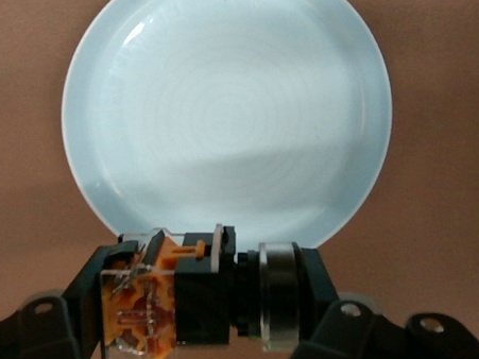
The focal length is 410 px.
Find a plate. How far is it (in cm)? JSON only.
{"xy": [225, 101], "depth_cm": 24.5}
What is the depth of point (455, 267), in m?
0.288
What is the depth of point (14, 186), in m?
0.252
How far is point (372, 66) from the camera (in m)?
0.235
